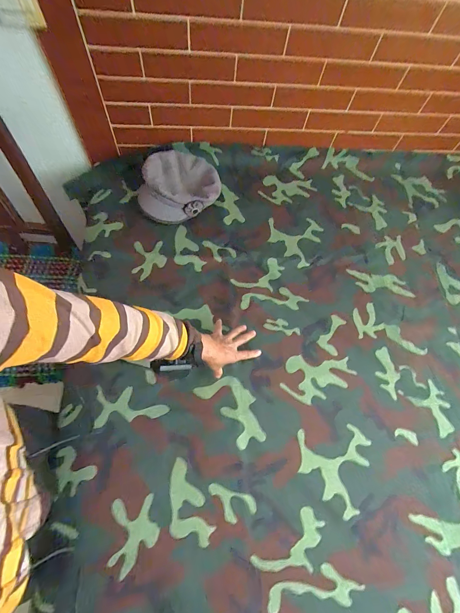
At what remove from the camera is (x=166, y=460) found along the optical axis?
574 mm

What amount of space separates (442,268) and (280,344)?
0.552 meters

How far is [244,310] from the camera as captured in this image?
0.733 metres

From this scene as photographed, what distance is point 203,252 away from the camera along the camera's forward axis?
2.533 ft

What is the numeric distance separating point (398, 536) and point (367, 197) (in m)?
0.900

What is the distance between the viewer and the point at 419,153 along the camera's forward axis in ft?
3.050

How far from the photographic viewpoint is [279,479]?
0.587m

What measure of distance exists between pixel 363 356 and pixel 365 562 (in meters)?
0.413

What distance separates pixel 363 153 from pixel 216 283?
68.1 centimetres

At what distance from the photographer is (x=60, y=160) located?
997 millimetres

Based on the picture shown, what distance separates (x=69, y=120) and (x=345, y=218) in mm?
865

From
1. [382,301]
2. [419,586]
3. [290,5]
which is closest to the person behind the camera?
[290,5]

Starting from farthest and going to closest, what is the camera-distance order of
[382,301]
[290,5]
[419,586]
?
[382,301] > [419,586] > [290,5]

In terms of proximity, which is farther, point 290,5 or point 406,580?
point 406,580

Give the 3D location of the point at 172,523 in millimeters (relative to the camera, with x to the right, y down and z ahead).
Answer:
(-110, 413, 534)

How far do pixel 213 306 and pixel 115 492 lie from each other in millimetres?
439

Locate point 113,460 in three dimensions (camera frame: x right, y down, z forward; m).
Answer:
(-0.234, 0.308, 0.561)

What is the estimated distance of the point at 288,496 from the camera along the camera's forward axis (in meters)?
0.577

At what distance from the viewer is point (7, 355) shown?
0.240 metres

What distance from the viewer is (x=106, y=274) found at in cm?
74.0

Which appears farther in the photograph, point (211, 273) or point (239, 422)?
point (211, 273)

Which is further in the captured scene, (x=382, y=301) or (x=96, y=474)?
(x=382, y=301)

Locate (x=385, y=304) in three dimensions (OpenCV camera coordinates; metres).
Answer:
(0.426, -0.006, 0.770)
